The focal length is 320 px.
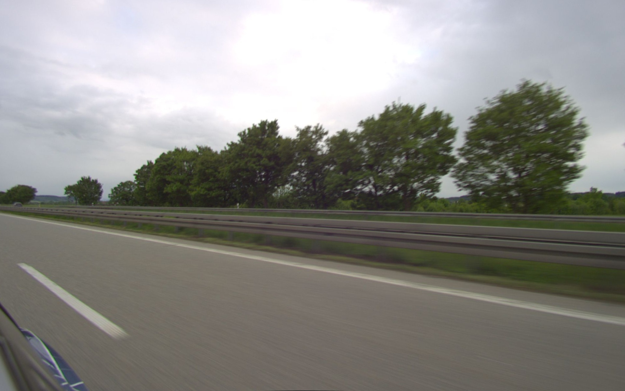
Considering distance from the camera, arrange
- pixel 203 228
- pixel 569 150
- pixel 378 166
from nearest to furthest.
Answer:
pixel 203 228, pixel 569 150, pixel 378 166

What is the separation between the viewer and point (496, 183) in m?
25.0

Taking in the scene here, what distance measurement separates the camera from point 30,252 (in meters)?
9.64

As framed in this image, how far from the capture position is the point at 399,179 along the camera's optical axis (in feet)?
102

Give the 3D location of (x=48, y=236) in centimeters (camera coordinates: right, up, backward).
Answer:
(-1145, -178, -1434)

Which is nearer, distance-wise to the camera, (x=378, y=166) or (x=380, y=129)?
(x=380, y=129)

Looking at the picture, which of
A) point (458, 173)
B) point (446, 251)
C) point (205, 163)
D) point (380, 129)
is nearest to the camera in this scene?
point (446, 251)

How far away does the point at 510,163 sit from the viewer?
89.7ft

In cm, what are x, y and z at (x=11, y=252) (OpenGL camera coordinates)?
(-870, -167, -954)

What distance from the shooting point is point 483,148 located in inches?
1004

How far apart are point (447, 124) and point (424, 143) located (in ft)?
12.4

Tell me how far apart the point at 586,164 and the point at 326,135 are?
25.4m

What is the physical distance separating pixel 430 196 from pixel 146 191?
51.5m

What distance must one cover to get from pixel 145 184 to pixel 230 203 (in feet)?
80.2

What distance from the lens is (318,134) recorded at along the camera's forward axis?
38.4 metres

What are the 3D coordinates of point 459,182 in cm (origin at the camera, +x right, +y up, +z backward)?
(1327, 100, -2832)

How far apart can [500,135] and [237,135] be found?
101 ft

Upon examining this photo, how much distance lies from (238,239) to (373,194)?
80.1 ft

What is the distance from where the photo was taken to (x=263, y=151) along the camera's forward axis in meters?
40.6

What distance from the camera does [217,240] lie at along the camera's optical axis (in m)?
11.6

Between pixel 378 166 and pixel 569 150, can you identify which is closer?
pixel 569 150

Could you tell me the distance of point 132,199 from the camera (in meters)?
79.2
